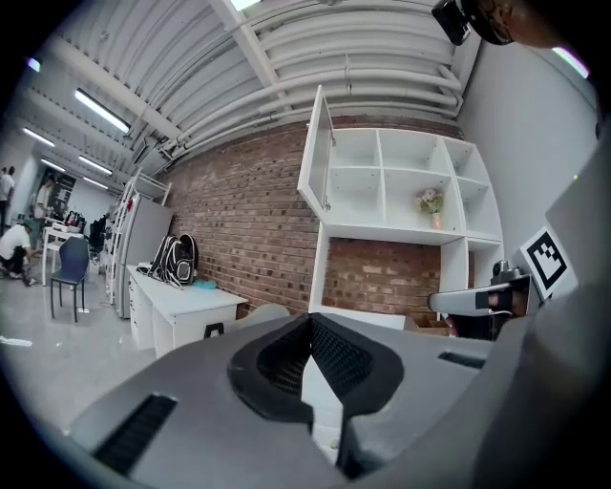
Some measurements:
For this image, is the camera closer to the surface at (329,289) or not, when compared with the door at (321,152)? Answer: No
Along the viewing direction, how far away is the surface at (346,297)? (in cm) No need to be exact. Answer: Roughly 85 cm
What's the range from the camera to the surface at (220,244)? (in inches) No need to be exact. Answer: Roughly 49 in
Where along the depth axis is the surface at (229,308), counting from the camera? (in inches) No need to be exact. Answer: Roughly 34 in
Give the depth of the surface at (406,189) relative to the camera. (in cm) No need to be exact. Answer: Roughly 75 cm
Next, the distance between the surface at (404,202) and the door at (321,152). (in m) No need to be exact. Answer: Roughly 0.62 m
